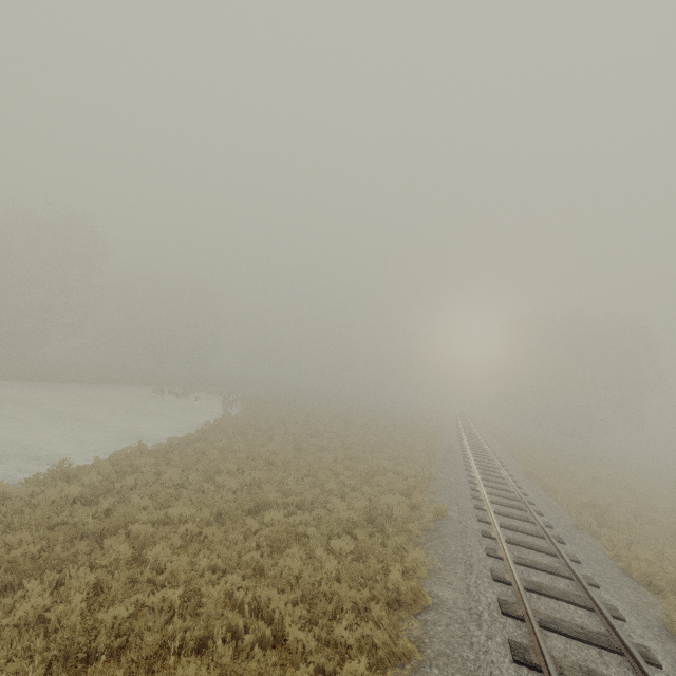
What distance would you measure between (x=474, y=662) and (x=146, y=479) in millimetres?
9912

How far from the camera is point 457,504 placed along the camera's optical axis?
12922 millimetres

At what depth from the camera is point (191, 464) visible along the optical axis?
13.1 meters

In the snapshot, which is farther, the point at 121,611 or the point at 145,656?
the point at 121,611

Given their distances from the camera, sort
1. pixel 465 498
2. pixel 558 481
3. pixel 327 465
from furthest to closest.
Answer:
pixel 558 481 > pixel 327 465 > pixel 465 498

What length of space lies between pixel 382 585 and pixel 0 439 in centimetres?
1745

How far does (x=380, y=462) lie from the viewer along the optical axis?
57.5 feet

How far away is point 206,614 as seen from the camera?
563 cm

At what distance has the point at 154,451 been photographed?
530 inches

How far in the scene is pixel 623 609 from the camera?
7.34m

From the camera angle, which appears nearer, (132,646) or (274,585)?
(132,646)

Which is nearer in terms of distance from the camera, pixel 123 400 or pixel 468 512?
pixel 468 512

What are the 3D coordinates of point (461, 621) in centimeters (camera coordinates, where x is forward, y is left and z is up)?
(636, -232, -534)

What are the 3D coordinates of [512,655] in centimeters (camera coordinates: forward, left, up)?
(545, -282, -512)

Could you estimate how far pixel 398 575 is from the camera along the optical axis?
23.7ft

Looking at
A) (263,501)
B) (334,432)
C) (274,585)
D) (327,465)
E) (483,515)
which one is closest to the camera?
(274,585)

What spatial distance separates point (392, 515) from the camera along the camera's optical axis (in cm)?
1190

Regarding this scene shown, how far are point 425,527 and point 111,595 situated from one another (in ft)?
27.7

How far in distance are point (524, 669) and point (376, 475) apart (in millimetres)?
10526

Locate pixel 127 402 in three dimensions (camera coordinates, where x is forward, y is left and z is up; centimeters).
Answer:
(2789, 1739, -536)
